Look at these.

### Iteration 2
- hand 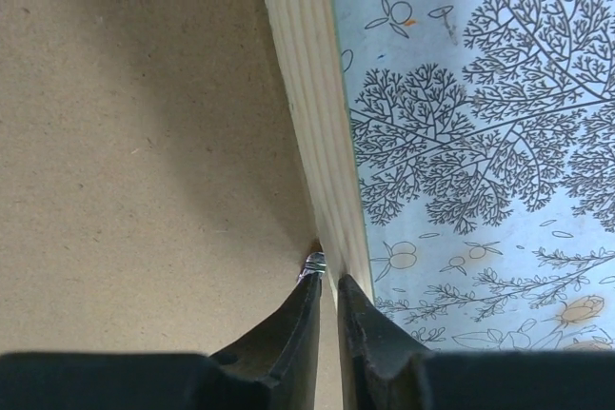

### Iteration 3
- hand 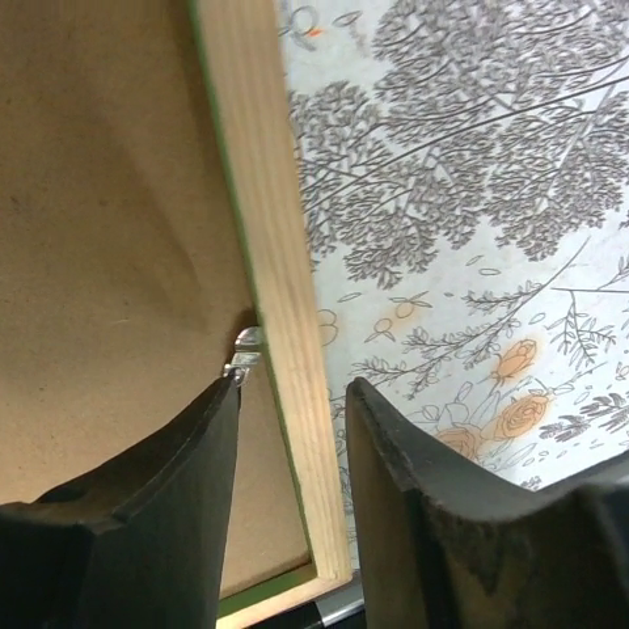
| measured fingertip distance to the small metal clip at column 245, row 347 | 1 inch |

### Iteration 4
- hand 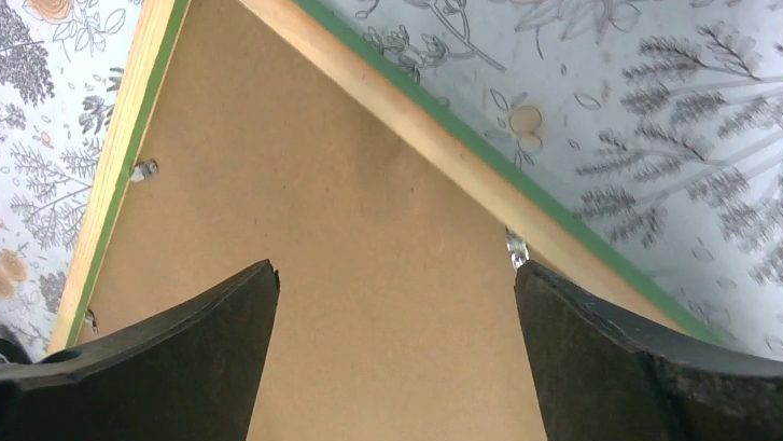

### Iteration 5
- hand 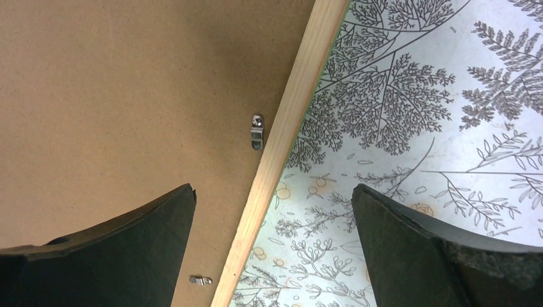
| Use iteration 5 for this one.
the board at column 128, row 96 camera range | 8 inches |
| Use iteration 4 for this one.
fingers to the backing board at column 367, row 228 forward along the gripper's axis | 2 inches |
